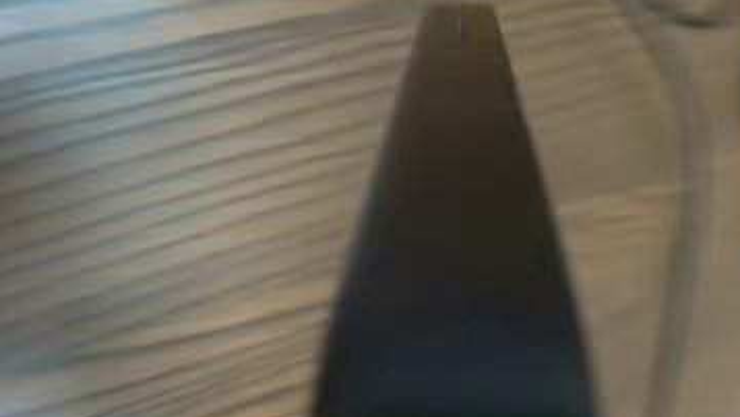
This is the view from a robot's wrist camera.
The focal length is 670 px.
distance from camera to the spot at pixel (342, 244):
27.1 centimeters
the spot at pixel (633, 104) depth (from camera):
36.3 centimeters
which nearer the spot at pixel (583, 159) or the spot at pixel (114, 265):
the spot at pixel (114, 265)
